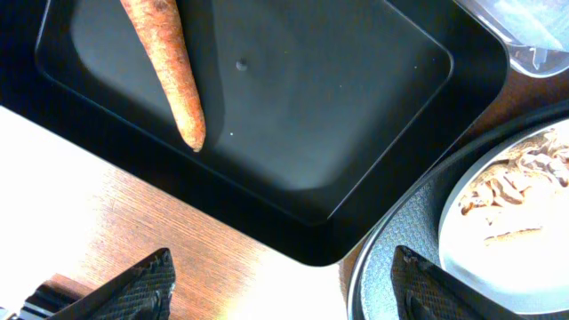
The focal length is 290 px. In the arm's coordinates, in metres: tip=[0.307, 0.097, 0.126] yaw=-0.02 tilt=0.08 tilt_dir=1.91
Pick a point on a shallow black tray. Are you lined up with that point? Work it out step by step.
Shallow black tray: at (293, 116)
Spot straight below the gripper: (289, 139)
Gap right in the image ≈ 0.004 m
Gap up in the image ≈ 0.018 m
Image right, in the arm's axes = (cos(yaw), sin(yaw)) = (cos(-0.02), sin(-0.02)) = (1.000, -0.020)
Image up, in the arm's axes = (-sin(yaw), cos(yaw)) = (0.020, 1.000)
Move = gap right · image right + gap up · image up = 0.004 · (1.000, -0.020) + 0.018 · (0.020, 1.000) = (0.004, 0.018) m
New position = tip + move = (0.307, 0.097) + (0.004, 0.018) = (0.311, 0.115) m
Distance to move = √(0.004² + 0.018²) = 0.018 m
Lined up (within 0.02 m)? 0.018 < 0.02, so yes
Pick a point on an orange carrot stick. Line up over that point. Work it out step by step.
Orange carrot stick: at (169, 72)
Spot straight below the gripper: (289, 139)
Gap right in the image ≈ -0.074 m
Gap up in the image ≈ 0.051 m
Image right, in the arm's axes = (cos(yaw), sin(yaw)) = (cos(-0.02), sin(-0.02)) = (1.000, -0.020)
Image up, in the arm's axes = (-sin(yaw), cos(yaw)) = (0.020, 1.000)
Move = gap right · image right + gap up · image up = -0.074 · (1.000, -0.020) + 0.051 · (0.020, 1.000) = (-0.073, 0.052) m
New position = tip + move = (0.307, 0.097) + (-0.073, 0.052) = (0.234, 0.149) m
Distance to move = √((-0.073)² + 0.052²) = 0.090 m
Lined up before moving (within 0.02 m)? 0.090 ≥ 0.02, so no
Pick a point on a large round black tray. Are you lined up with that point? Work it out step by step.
Large round black tray: at (375, 289)
Spot straight below the gripper: (289, 139)
Gap right in the image ≈ 0.084 m
Gap up in the image ≈ -0.147 m
Image right, in the arm's axes = (cos(yaw), sin(yaw)) = (cos(-0.02), sin(-0.02)) = (1.000, -0.020)
Image up, in the arm's axes = (-sin(yaw), cos(yaw)) = (0.020, 1.000)
Move = gap right · image right + gap up · image up = 0.084 · (1.000, -0.020) + (-0.147) · (0.020, 1.000) = (0.081, -0.149) m
New position = tip + move = (0.307, 0.097) + (0.081, -0.149) = (0.388, -0.052) m
Distance to move = √(0.081² + (-0.149)²) = 0.170 m
Lined up (within 0.02 m)? 0.170 ≥ 0.02, so no
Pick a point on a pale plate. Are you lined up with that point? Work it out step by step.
Pale plate: at (533, 258)
Spot straight below the gripper: (289, 139)
Gap right in the image ≈ 0.221 m
Gap up in the image ≈ -0.108 m
Image right, in the arm's axes = (cos(yaw), sin(yaw)) = (cos(-0.02), sin(-0.02)) = (1.000, -0.020)
Image up, in the arm's axes = (-sin(yaw), cos(yaw)) = (0.020, 1.000)
Move = gap right · image right + gap up · image up = 0.221 · (1.000, -0.020) + (-0.108) · (0.020, 1.000) = (0.219, -0.112) m
New position = tip + move = (0.307, 0.097) + (0.219, -0.112) = (0.526, -0.015) m
Distance to move = √(0.219² + (-0.112)²) = 0.246 m
Lined up (within 0.02 m)? 0.246 ≥ 0.02, so no
